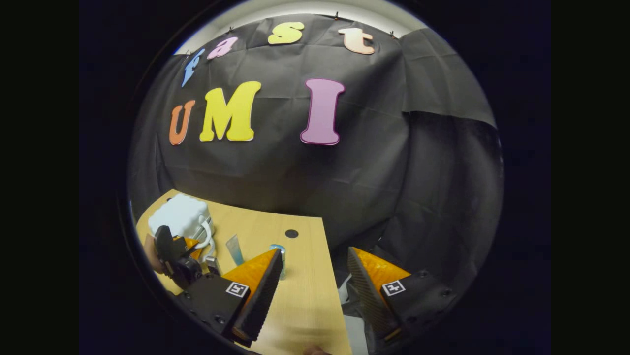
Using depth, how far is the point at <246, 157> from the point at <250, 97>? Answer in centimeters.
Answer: ~32.9 cm
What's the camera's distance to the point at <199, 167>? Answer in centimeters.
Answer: Its depth is about 70.1 cm.
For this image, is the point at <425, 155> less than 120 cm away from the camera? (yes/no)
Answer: Yes.
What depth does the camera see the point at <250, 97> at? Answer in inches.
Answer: 23.3 in or so.
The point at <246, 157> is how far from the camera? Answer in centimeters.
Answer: Approximately 69.2 cm.
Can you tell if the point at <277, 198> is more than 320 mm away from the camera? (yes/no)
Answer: Yes.
